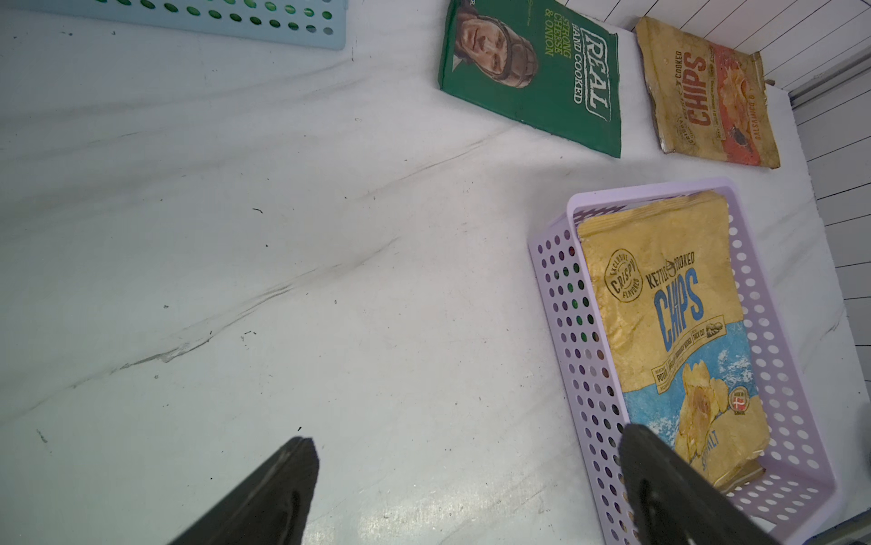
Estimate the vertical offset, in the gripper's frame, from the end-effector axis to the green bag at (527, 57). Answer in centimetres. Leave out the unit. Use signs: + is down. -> -14.1
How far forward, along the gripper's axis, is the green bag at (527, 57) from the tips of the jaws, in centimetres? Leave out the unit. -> 39.0
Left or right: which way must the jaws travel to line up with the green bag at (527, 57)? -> right
